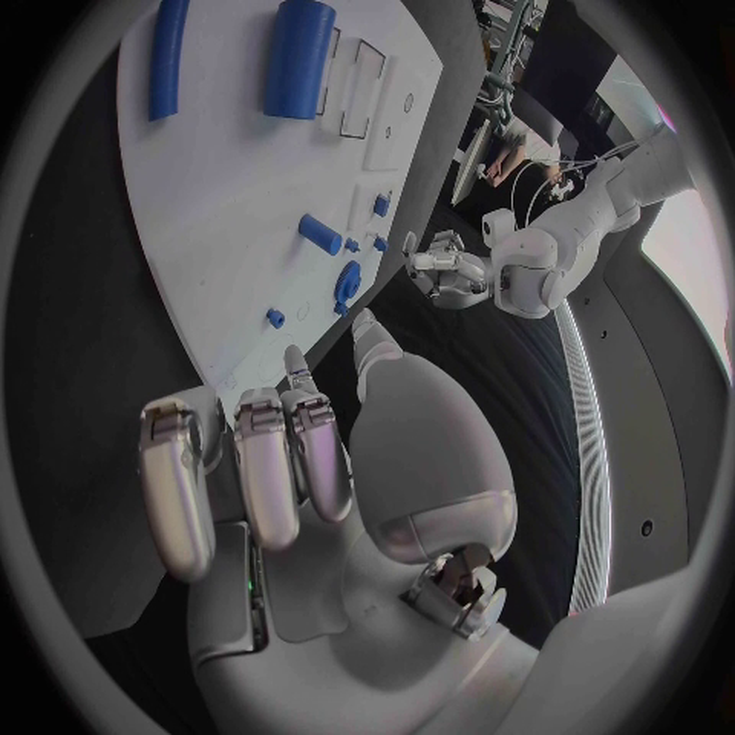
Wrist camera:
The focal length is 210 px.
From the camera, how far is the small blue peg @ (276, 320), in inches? About 6.9 in.
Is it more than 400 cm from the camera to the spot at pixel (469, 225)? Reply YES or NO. NO.
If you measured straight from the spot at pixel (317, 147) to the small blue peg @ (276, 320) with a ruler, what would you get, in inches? About 5.0 in.
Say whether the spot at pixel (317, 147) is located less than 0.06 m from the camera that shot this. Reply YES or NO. NO.
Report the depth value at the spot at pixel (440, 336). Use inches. About 41.3 in.
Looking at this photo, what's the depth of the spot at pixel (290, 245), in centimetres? About 16.0 cm.
